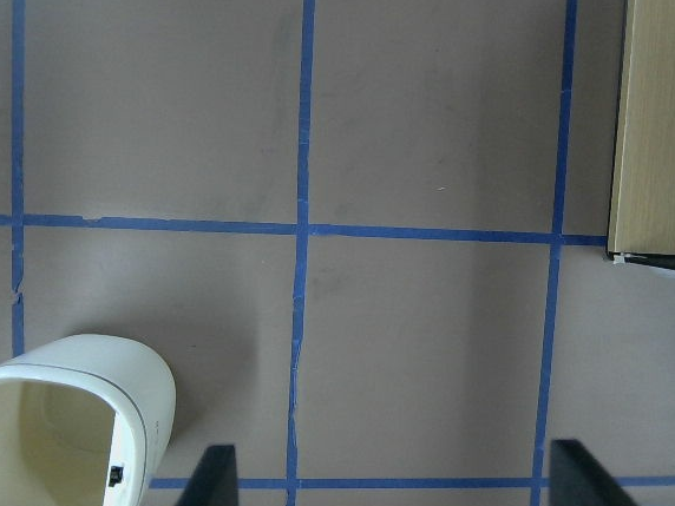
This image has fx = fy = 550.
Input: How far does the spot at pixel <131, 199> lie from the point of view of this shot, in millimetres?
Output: Looks like 481 millimetres.
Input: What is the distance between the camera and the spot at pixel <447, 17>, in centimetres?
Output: Approximately 48.1 centimetres.
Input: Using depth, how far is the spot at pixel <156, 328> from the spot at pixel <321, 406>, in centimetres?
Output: Roughly 16.6 centimetres in a straight line.
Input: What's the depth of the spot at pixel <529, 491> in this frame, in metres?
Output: Somewhere near 0.525 metres.
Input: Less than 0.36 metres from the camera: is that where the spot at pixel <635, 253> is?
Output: No
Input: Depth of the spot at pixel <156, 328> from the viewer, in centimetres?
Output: About 49.2 centimetres from the camera.
